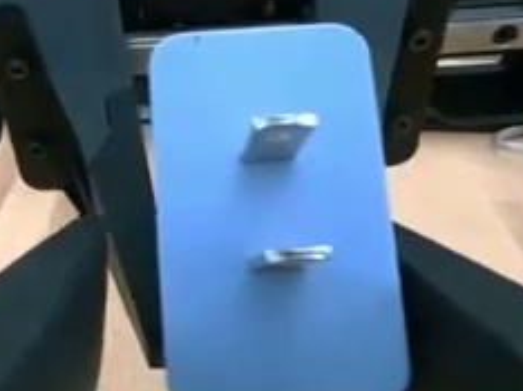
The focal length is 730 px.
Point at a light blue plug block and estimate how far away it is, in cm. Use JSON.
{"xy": [284, 336], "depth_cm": 8.3}
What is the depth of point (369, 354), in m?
0.082
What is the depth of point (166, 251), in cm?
8.5
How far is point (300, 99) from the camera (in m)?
0.088
